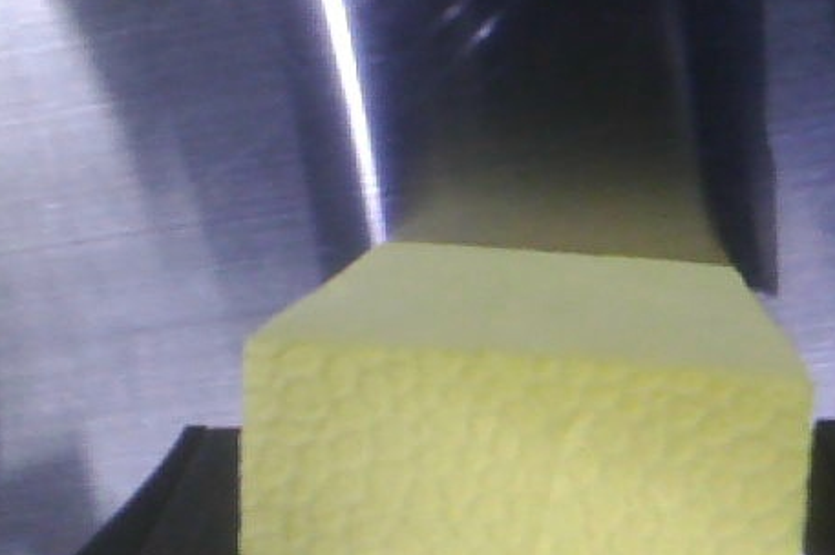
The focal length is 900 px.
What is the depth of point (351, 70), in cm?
14.0
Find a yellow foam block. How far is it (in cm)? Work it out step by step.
Pixel: (523, 462)
Endpoints: (242, 476), (804, 476)
Span in the image = 804 − 242 = 562 px
Real span ≈ 5.6 cm
Distance = focal length × real span ÷ span in the image = 900 × 5.6 ÷ 562 = 9.0 cm
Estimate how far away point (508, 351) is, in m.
0.090
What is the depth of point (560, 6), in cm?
13.6
